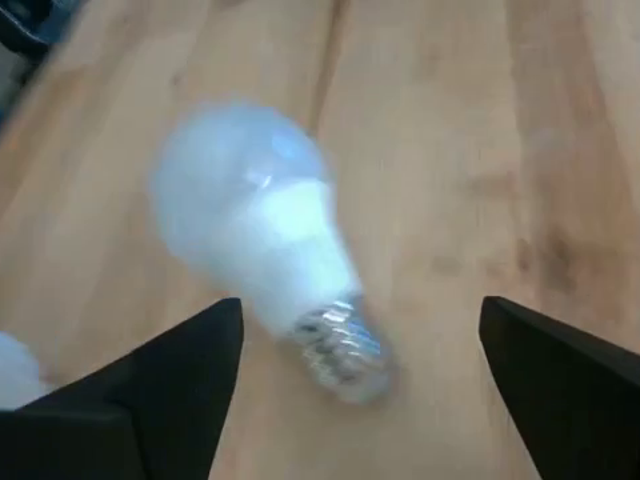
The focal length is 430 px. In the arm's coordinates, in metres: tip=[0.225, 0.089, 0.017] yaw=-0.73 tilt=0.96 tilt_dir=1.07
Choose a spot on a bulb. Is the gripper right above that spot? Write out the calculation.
Bulb: pixel (291, 272)
Where the gripper would land: (386, 349)
Gap right in the image ≈ -0.022 m
Gap up in the image ≈ 0.018 m
Image right, in the arm's axes = (cos(yaw), sin(yaw)) = (cos(-0.73), sin(-0.73)) = (0.745, -0.667)
Image up, in the arm's axes = (-sin(yaw), cos(yaw)) = (0.667, 0.745)
Move = gap right × image right + gap up × image up = -0.022 × (0.745, -0.667) + 0.018 × (0.667, 0.745) = (-0.004, 0.028) m
Target = tip + move = (0.225, 0.089) + (-0.004, 0.028) = (0.221, 0.117) m
Distance to move = √((-0.004)² + 0.028²) = 0.028 m
Lined up (within 0.02 m)? 0.028 ≥ 0.02, so no
